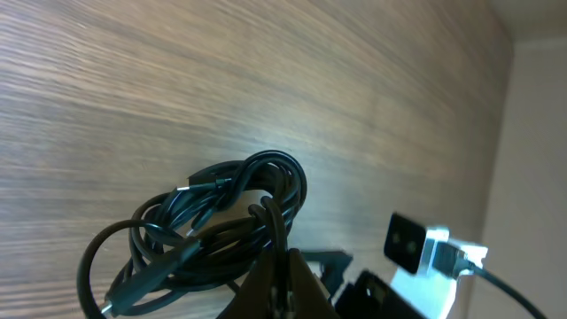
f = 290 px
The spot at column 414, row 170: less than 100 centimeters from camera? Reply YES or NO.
YES
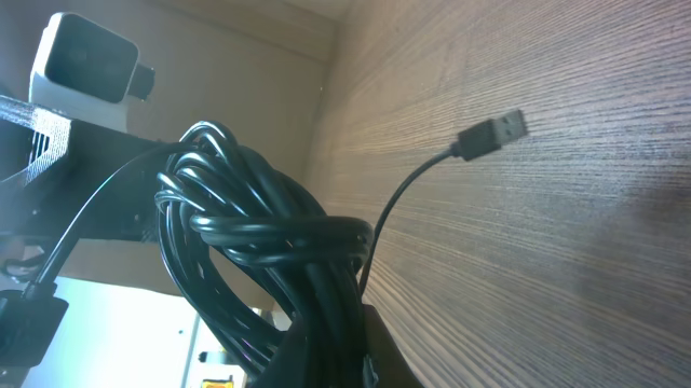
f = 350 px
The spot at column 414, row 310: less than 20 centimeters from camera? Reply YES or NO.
NO
